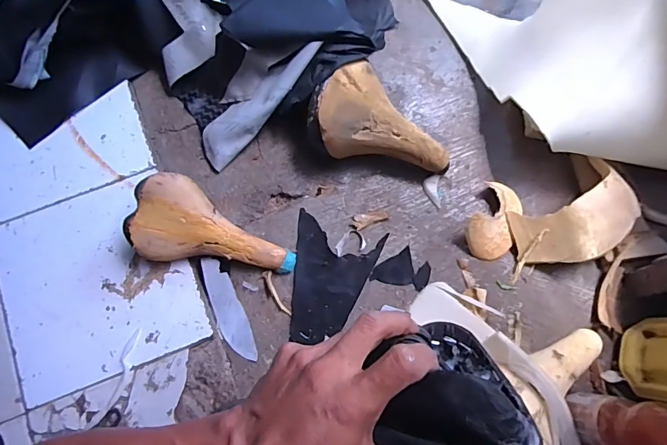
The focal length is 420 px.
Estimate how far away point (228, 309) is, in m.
0.651
